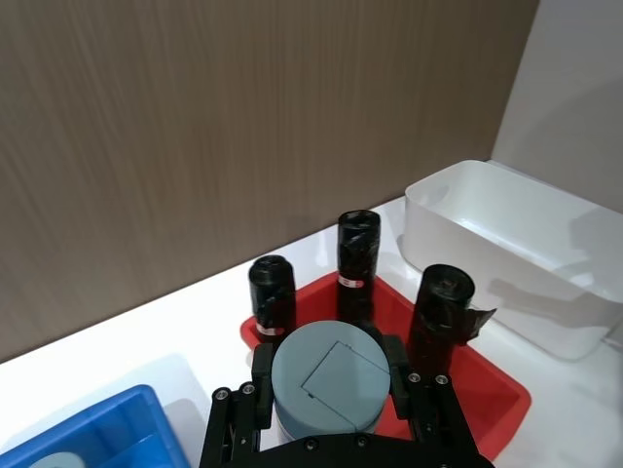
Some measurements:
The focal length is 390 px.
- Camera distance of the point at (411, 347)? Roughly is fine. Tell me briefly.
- Somewhere near 15 in.
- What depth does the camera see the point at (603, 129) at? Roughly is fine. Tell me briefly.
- 28 in from the camera.
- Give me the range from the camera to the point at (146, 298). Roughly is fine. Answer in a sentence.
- It's roughly 21 in from the lens.
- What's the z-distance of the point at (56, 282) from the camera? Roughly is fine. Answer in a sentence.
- I'd estimate 18 in.
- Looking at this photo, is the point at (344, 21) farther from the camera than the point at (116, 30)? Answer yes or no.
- Yes
